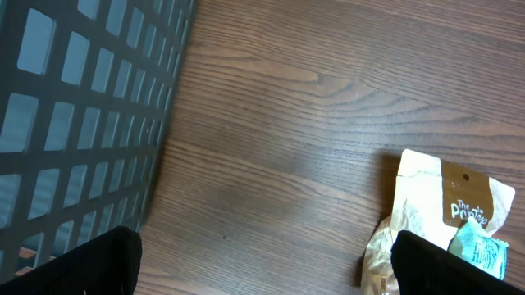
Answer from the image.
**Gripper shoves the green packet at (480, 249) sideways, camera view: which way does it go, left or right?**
right

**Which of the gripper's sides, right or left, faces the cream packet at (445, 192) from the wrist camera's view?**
right

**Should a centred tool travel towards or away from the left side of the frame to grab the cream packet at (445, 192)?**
away from

